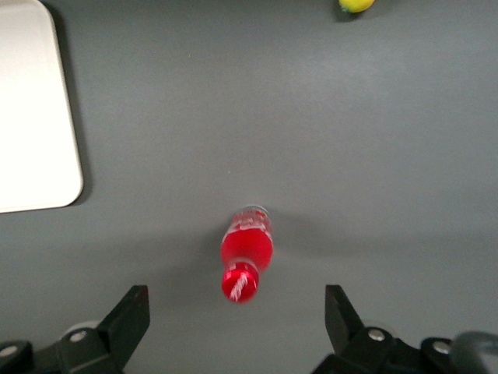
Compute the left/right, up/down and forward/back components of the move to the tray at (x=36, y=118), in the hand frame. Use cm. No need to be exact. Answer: left by 28cm / up by 11cm / forward by 25cm
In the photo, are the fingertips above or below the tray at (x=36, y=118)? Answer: below
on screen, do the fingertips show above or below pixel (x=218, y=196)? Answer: below
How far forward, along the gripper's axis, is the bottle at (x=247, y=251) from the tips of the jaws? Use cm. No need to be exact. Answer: 11cm
